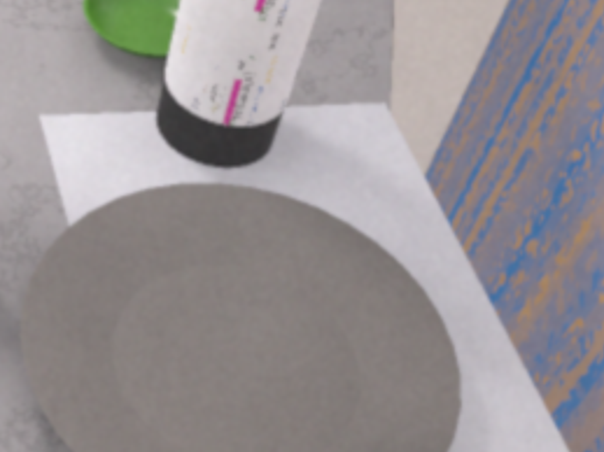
**please estimate depth for the plate seen at x=241, y=362
[centimeters] Leave out the unit.**
70.5

**Does the camera see the point at x=598, y=50 at a greater distance than the point at x=302, y=297? Yes or no?**
yes

**distance from camera to the point at x=544, y=201? [centimeters] Leave out the unit.**
158.7

**what is distance of the point at x=423, y=432 to the camera
[centimeters] Leave out the unit.**
68.8

**please estimate depth for the point at x=50, y=194
[centimeters] Leave out the unit.**
76.7

**The point at x=439, y=404 is how far from the camera? [centimeters] Leave out the unit.**
70.4

**Range to the point at x=68, y=196? [centimeters] Leave out the unit.**
76.9

